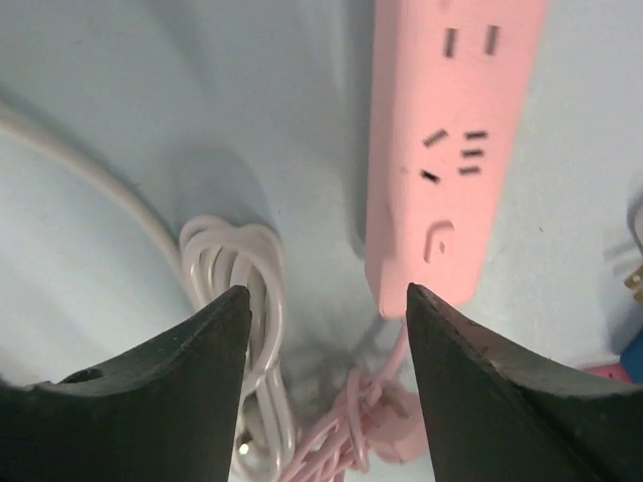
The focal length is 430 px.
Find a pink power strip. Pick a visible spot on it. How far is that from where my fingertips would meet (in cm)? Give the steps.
Where the fingertips would meet: at (328, 292), depth ~ 14.9 cm
Pink power strip: at (448, 151), depth ~ 13.5 cm
Forward = object depth - fingertip depth = 13.5 - 14.9 = -1.4 cm
Right of the fingertips ~ 3.7 cm
Down from the fingertips ~ -4.6 cm
Total distance = sqrt(forward**2 + right**2 + down**2) = sqrt((-1.4)**2 + 3.7**2 + (-4.6)**2) = 6.1 cm
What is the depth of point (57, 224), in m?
0.191
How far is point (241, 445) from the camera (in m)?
0.259
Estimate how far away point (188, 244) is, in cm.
17.8
